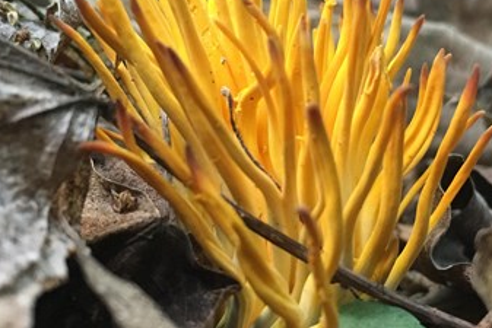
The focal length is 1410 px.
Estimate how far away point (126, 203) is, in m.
0.251
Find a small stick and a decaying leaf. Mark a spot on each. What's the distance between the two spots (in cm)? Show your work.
Small stick: at (364, 283), depth: about 23.6 cm
Decaying leaf: at (118, 201), depth: about 25.2 cm
Gap in the image plane: about 4.5 cm
Depth gap = 25.2 - 23.6 = 1.6 cm
Total distance = sqrt(gap in the image plane^2 + depth gap^2) = sqrt(4.5^2 + 1.6^2) = 4.8 cm
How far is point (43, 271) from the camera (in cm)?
20.9
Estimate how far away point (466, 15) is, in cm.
48.2
